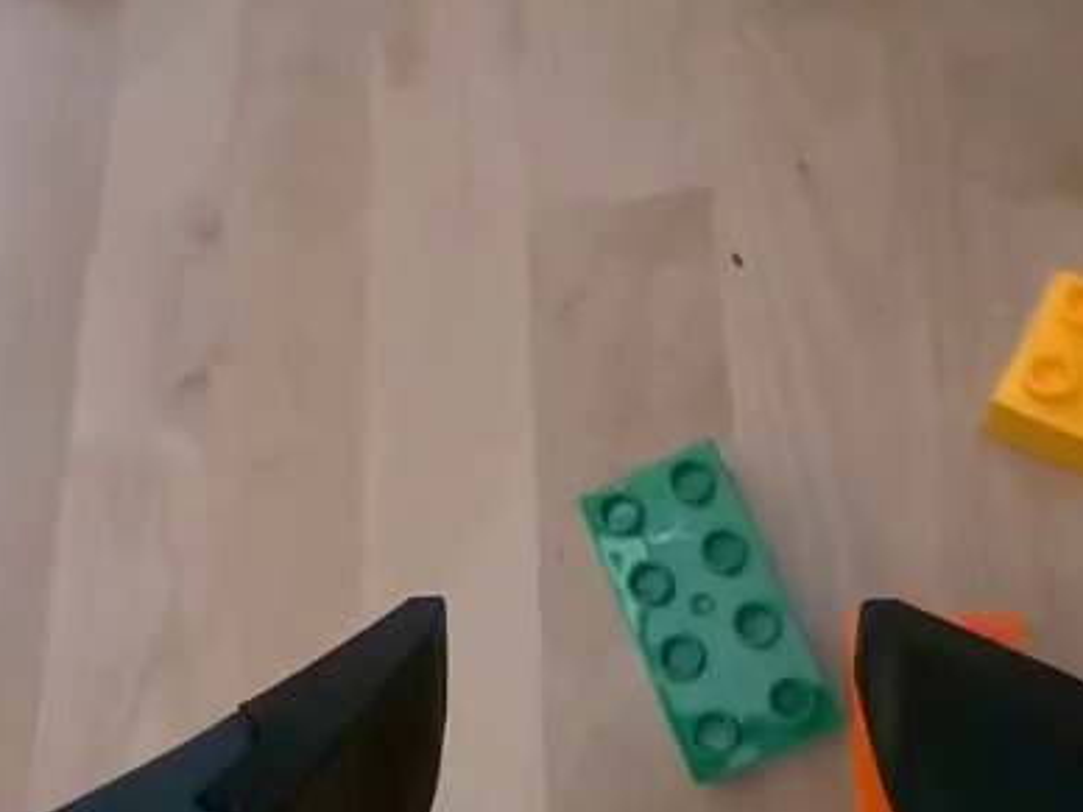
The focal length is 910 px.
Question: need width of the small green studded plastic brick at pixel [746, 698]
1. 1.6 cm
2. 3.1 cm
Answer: 2. 3.1 cm

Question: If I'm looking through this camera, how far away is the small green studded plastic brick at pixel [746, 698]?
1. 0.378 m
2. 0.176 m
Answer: 2. 0.176 m

